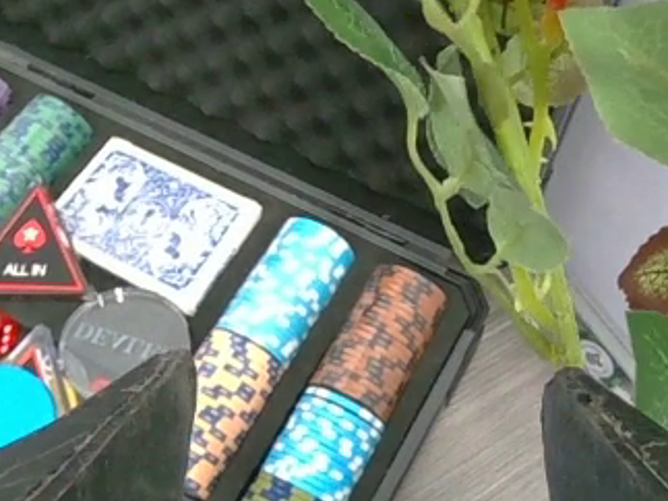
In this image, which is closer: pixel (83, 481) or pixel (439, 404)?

Pixel (83, 481).

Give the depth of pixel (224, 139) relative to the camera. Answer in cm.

Roughly 46.7 cm.

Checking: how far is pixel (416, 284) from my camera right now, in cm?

Roughly 41.4 cm.

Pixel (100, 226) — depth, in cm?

Roughly 44.0 cm.

